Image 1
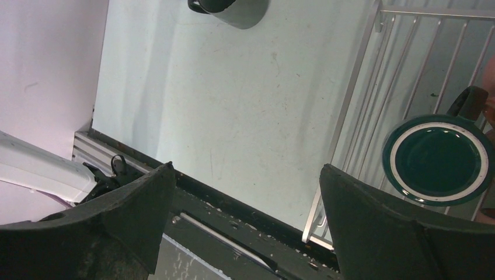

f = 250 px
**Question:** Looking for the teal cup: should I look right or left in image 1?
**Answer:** Right.

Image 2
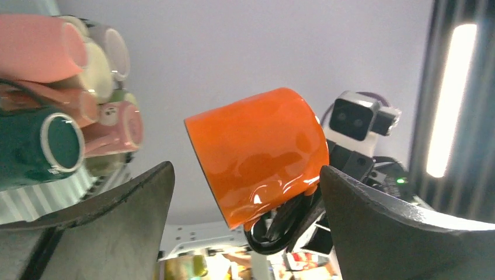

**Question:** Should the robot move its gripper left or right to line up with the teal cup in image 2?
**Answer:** Left.

